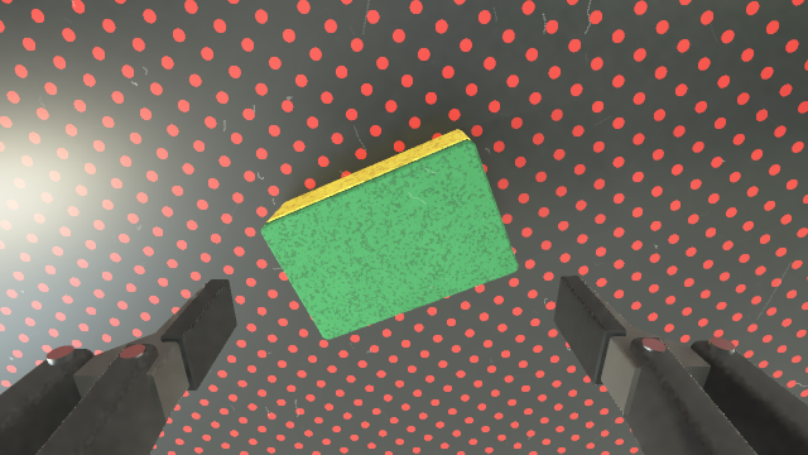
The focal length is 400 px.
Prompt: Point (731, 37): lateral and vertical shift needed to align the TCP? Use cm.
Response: 15.5 right, 7.9 up

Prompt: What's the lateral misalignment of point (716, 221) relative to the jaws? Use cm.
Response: 17.4 right

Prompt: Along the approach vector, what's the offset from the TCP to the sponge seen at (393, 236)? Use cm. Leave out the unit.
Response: 6.0

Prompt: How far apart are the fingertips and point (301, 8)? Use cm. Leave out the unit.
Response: 14.1

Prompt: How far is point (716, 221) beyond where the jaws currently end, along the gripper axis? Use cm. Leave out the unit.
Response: 9.4

